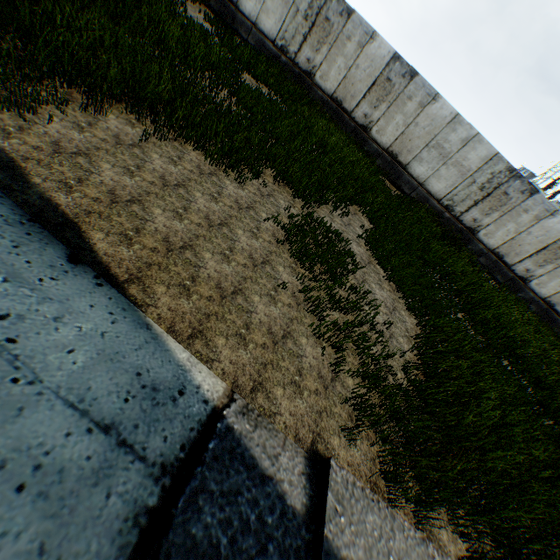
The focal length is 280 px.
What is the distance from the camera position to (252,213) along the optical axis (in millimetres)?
5664

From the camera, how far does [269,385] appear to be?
11.8 ft

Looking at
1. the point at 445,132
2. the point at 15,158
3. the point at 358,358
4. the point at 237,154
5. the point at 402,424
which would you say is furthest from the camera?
the point at 445,132

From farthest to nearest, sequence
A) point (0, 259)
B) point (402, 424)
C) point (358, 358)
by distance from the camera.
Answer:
point (358, 358), point (402, 424), point (0, 259)

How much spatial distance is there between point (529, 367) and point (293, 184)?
9.91 metres

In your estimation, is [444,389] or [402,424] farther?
[444,389]

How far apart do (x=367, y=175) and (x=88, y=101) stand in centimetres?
928

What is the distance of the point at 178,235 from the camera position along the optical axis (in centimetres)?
419

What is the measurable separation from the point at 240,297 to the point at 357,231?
5.23 meters

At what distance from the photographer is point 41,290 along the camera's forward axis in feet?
8.53

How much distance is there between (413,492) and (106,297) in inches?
177

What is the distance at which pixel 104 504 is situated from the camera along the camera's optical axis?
6.06ft

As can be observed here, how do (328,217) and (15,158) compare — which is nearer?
(15,158)

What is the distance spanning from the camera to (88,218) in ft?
11.6

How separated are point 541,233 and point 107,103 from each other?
17173 millimetres

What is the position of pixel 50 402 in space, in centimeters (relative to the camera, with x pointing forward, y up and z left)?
(204, -90, 167)

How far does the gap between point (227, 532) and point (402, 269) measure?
24.9ft

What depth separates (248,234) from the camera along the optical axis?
518 centimetres

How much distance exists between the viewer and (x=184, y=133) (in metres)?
5.95

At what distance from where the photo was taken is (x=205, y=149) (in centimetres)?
594

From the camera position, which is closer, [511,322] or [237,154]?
[237,154]

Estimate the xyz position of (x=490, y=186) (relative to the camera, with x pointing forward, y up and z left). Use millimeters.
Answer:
(12828, 4269, -9641)

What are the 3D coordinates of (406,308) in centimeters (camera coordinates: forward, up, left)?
(696, -71, -314)
